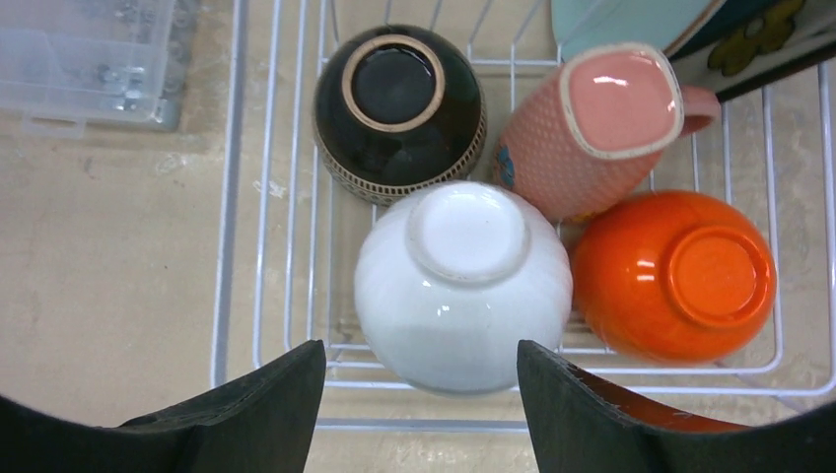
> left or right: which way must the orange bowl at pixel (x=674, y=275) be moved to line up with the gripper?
left
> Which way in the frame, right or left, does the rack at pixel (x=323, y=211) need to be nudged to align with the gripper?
right
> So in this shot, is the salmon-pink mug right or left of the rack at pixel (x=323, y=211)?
right
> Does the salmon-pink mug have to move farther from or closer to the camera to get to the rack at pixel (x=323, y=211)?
farther
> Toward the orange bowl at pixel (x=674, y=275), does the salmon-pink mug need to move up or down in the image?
down
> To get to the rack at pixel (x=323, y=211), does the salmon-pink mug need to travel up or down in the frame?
down
